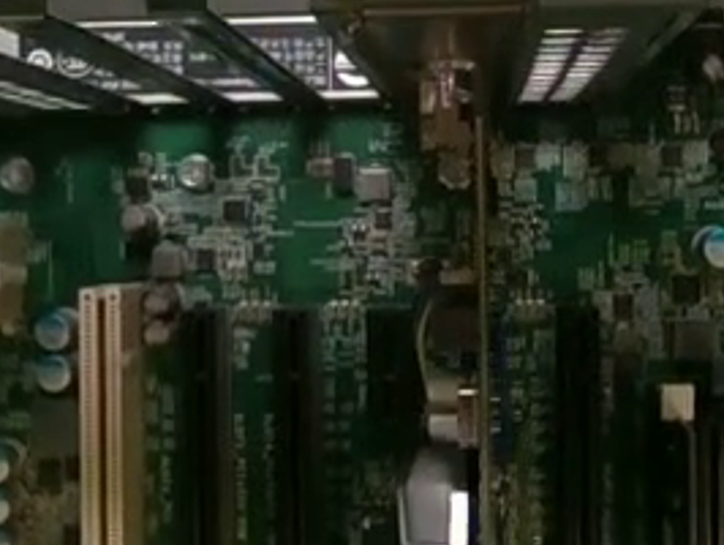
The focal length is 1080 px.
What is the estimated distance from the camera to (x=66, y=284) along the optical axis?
247 mm

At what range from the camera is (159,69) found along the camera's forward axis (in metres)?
0.184

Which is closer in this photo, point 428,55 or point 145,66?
point 428,55

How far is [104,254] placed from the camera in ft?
0.806

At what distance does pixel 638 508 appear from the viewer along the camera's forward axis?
234 mm

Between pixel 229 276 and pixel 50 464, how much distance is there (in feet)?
0.196

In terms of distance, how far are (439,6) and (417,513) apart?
0.084 meters

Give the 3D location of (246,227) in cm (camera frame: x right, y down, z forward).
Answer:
(-2.6, -1.0, 24.2)

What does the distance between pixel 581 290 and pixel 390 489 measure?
0.200ft

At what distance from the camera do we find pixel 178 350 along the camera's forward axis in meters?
0.241

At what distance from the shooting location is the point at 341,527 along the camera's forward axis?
0.795 feet

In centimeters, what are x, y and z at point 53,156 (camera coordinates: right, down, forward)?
(-7.1, -2.7, 24.6)

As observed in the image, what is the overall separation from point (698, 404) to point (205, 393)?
104 mm

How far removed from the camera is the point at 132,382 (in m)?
0.238

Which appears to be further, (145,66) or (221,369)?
(221,369)

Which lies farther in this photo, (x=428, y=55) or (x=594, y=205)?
(x=594, y=205)

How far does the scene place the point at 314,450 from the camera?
0.242 metres
